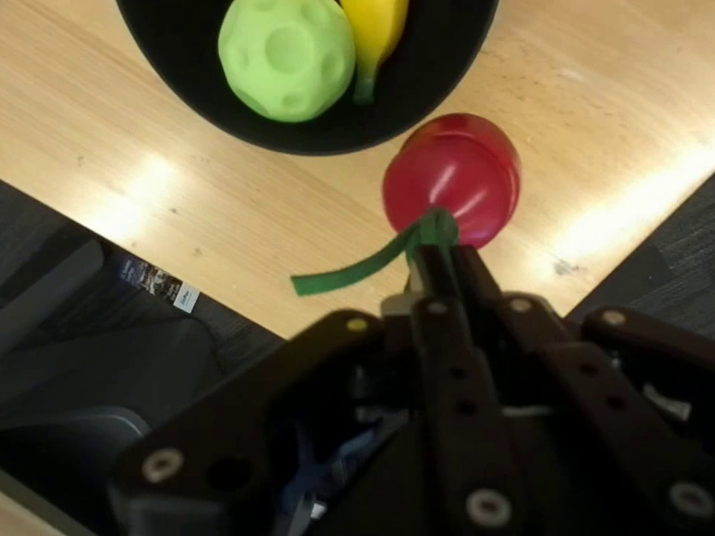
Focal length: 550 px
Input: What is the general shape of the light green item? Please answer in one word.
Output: Round
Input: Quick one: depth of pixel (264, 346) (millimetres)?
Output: 1508 millimetres
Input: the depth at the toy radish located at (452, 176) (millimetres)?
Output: 258 millimetres
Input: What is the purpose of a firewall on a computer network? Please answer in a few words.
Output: To block unauthorised network traffic
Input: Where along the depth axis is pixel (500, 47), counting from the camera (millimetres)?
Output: 292 millimetres
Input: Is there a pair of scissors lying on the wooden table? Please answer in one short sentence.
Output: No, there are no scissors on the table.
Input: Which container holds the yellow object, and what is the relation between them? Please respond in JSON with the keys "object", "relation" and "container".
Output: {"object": "yellow object", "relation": "in", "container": "black bowl"}
